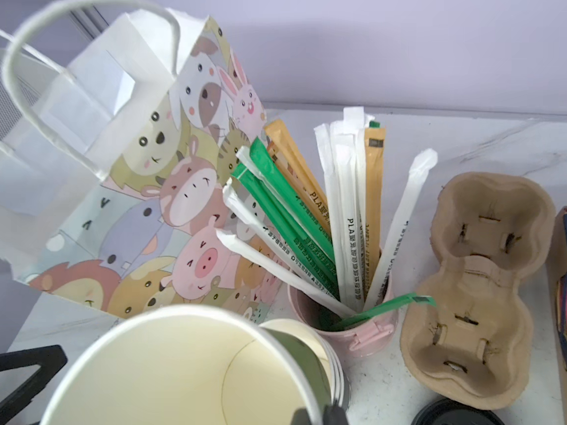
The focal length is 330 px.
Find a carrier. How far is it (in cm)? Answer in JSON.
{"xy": [471, 276], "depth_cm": 32.0}
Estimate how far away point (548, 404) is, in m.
0.314
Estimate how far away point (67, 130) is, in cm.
28.4
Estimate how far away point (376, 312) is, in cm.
25.2
